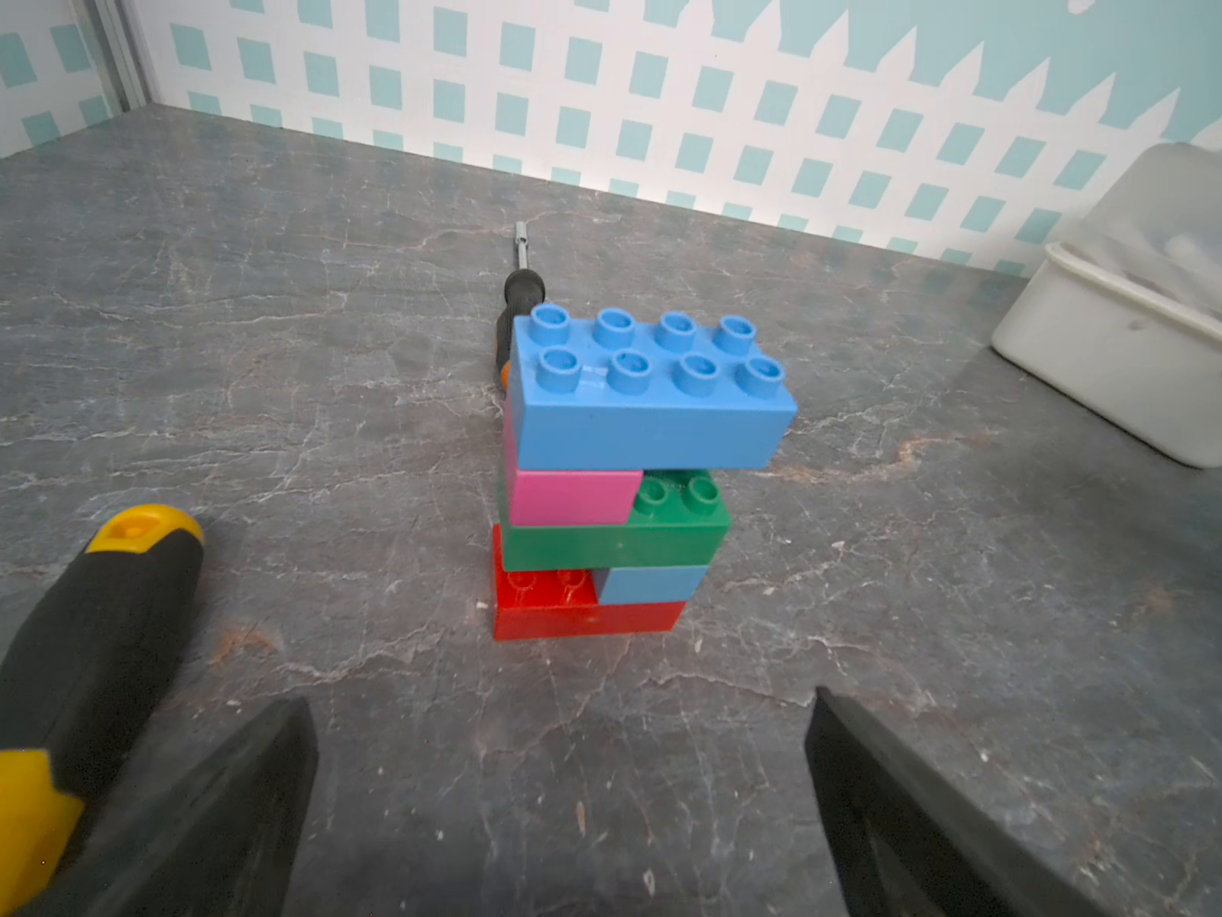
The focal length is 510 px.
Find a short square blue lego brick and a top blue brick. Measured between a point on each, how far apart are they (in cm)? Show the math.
Short square blue lego brick: pixel (623, 584), depth ≈ 15.6 cm
Top blue brick: pixel (628, 396), depth ≈ 11.1 cm
Gap across the image ≈ 5.0 cm
Depth gap = 15.6 - 11.1 = 4.5 cm
Straight-line distance = √(gap across the image² + depth gap²) = √(5.0² + 4.5²) = 6.7 cm
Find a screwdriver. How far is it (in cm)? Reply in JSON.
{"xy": [88, 666], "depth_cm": 11.9}
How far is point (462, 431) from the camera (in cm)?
23.5
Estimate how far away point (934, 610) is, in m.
0.206
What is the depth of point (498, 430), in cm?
24.0
